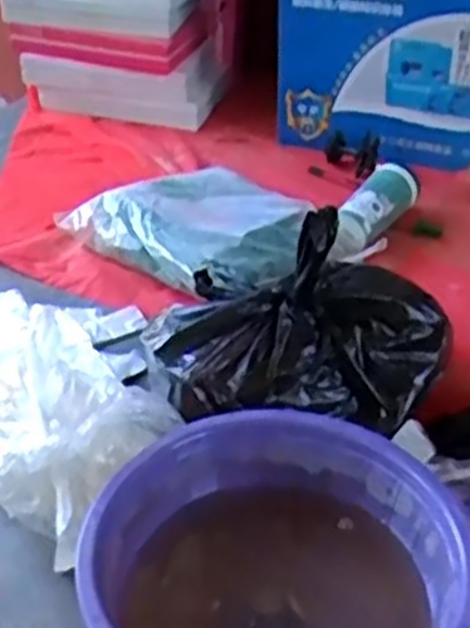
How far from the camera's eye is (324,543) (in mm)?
745

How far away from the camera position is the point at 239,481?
783 mm

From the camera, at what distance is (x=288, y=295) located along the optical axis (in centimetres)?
84.5

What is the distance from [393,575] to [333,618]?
2.48 inches

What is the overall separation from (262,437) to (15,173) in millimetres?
731

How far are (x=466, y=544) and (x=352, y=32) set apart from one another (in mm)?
876

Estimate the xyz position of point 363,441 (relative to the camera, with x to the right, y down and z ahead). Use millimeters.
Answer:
(109, 107, 756)

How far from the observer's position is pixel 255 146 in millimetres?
1462

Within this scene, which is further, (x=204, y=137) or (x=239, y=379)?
(x=204, y=137)

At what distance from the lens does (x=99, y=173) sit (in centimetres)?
137.6

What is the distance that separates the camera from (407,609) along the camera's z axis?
0.695 m

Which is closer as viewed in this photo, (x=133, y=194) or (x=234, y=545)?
(x=234, y=545)

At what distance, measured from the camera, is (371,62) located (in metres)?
1.333

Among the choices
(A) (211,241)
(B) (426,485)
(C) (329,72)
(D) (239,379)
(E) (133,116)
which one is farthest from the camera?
(E) (133,116)

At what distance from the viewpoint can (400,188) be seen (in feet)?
4.051

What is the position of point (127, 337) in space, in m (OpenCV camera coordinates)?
(-0.125, 0.028, 1.036)

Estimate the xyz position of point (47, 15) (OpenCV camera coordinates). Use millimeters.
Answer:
(-323, -512, 1499)

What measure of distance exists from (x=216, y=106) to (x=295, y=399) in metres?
0.812

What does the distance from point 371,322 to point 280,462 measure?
0.179 meters

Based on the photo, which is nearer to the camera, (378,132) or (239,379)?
(239,379)

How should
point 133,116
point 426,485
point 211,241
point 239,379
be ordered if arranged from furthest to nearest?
point 133,116
point 211,241
point 239,379
point 426,485

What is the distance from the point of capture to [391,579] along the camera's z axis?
0.720m

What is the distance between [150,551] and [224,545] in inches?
2.43
